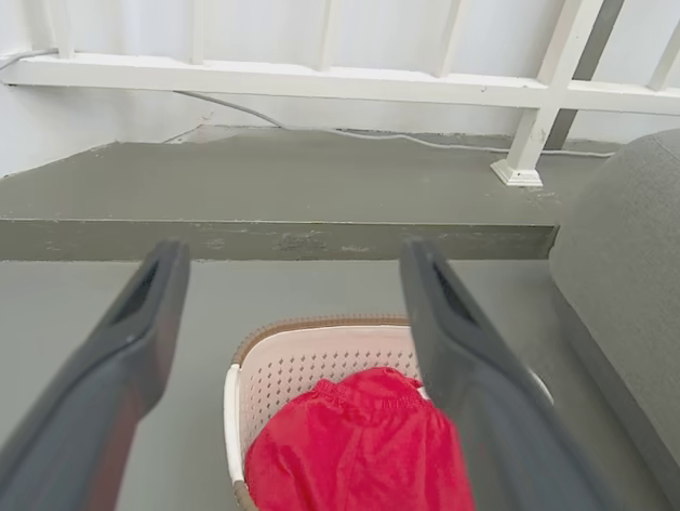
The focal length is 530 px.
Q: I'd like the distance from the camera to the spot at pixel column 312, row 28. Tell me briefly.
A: Maybe 986 mm.
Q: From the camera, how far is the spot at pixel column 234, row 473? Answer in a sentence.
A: The depth is 414 mm.
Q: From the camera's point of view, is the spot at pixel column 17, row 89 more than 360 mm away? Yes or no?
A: yes
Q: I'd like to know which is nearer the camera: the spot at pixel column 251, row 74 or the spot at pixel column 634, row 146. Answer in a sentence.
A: The spot at pixel column 634, row 146 is closest.
